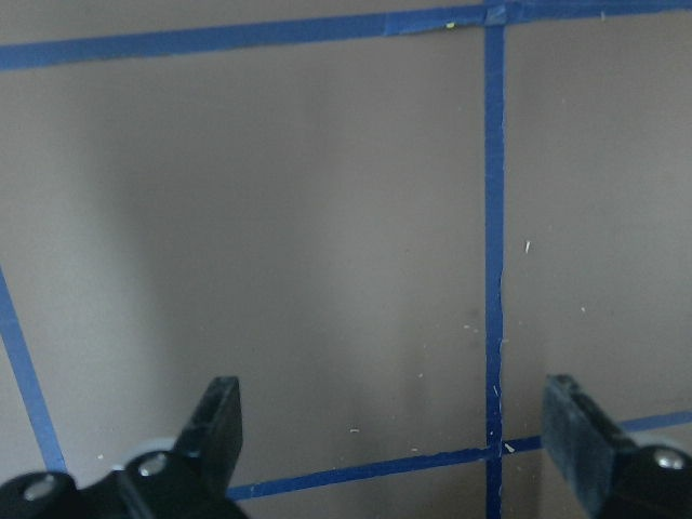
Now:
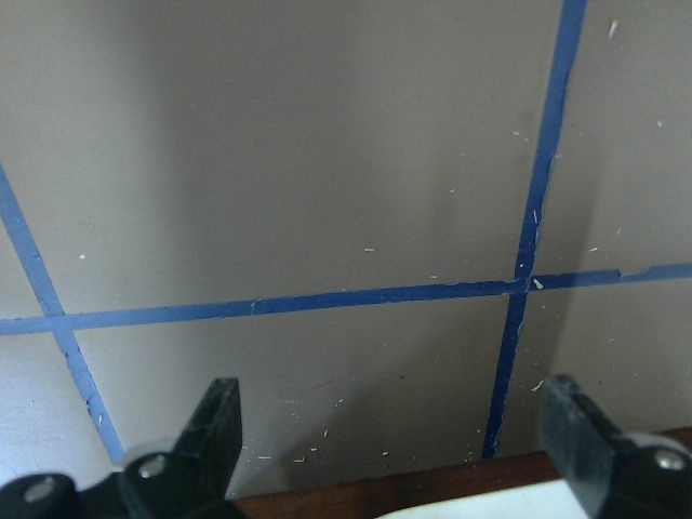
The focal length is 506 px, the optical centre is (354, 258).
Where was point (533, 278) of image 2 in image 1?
[504, 443]
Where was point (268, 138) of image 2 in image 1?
[264, 347]
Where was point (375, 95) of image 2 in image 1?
[348, 308]
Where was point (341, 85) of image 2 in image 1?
[320, 303]
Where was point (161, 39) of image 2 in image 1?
[179, 282]
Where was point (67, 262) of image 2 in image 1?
[90, 462]
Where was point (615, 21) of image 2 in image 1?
[529, 241]
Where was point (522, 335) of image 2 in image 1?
[504, 497]
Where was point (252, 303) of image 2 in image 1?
[251, 487]
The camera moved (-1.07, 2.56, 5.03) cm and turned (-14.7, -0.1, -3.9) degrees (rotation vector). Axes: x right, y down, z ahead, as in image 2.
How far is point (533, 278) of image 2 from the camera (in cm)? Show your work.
In image 1: (504, 443)
Lens distortion: small
Without the rotation = (504, 443) rotated by (14.7, 0.1, 3.9) degrees = (488, 315)
Parallax in x = 488 − 533 = -45 px
Pixels from centre = 488 − 354 = 134 px
Depth = (focal length × move right − pixels from centre × move ahead) ÷ parallax = (506 × (-1.07) − 134 × 5.03) ÷ (-45) = (-541.42 − 674.02) ÷ (-45) = -1215.44 ÷ (-45) = 27.0 cm
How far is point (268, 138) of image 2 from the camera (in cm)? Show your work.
In image 1: (264, 347)
Lens distortion: small
Without the rotation = (264, 347) rotated by (14.7, 0.1, 3.9) degrees = (264, 210)
Parallax in y = 210 − 138 = 72 px
Pixels from centre = 210 − 258 = -48 px
Depth = (focal length × move down − pixels from centre × move ahead) ÷ parallax = (506 × 2.56 − (-48) × 5.03) ÷ 72 = (1295.36 − (-241.44)) ÷ 72 = 1536.8 ÷ 72 = 21.3 cm
